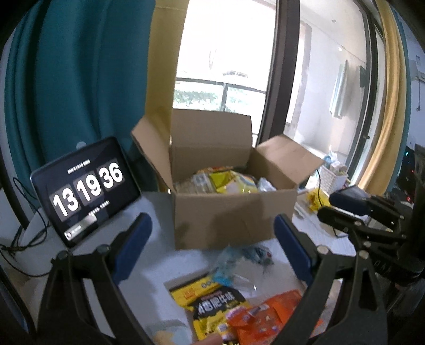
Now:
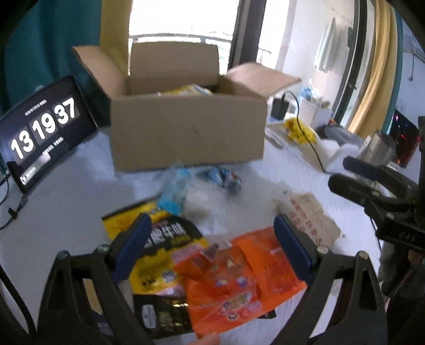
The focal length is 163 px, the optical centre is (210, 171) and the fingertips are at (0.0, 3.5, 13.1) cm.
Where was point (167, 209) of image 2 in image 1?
[220, 281]
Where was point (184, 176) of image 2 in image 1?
[232, 257]
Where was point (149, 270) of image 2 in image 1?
[210, 325]
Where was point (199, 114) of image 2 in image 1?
[246, 209]
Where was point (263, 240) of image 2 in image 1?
[288, 301]
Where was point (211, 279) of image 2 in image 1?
[256, 328]
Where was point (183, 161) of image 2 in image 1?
[231, 244]
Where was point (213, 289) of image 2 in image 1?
[257, 334]
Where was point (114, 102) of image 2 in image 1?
[177, 197]
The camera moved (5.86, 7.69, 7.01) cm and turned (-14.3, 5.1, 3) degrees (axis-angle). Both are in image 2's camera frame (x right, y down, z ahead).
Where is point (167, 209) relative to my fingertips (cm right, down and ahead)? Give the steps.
Match in image 1: (220, 281)
Lens distortion: too large to triangulate
Depth ≈ 20.0 cm
Right of the camera ≈ -5.5 cm
Down from the camera ≈ 4.8 cm
Offset = (right, down, depth) - fingertips = (-5.5, 4.8, 20.0) - (0.0, 3.5, 13.1) = (-5.5, 1.3, 6.9) cm
Between the fingers? no
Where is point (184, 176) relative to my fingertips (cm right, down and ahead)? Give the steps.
Match in image 1: (232, 257)
Lens distortion: too large to triangulate
Depth ≈ 22.5 cm
Right of the camera = (x - centre x) × depth / focal length = (184 - 210) × 22.5 / 163 = -3.6 cm
Down from the camera = (y - centre y) × depth / focal length = (176 - 171) × 22.5 / 163 = 0.7 cm
Offset = (right, down, depth) - fingertips = (-3.6, 0.7, 22.5) - (0.0, 3.5, 13.1) = (-3.6, -2.8, 9.4) cm
Between the fingers? no
